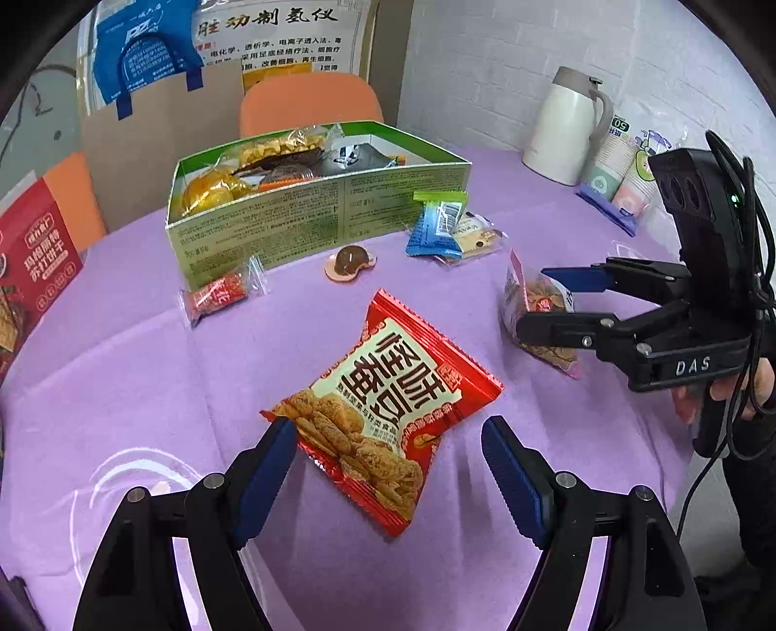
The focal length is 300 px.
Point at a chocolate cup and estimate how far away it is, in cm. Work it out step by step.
Position in the image: (349, 262)
Edge pixels: (327, 277), (367, 251)
Size in pixels = sqrt((367 - 327)^2 + (277 - 251)^2) = 48 px
Actual size: about 3.8 cm
Distance = focal length * actual size / size in pixels = 300 * 3.8 / 48 = 23.8 cm
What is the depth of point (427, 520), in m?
0.129
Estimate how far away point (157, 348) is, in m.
0.171
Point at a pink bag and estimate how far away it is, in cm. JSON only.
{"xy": [519, 291], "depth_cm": 17.3}
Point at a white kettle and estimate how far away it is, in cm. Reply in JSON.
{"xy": [568, 126], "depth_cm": 38.0}
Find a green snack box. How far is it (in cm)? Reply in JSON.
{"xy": [315, 219], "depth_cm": 21.7}
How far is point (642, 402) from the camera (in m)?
0.181
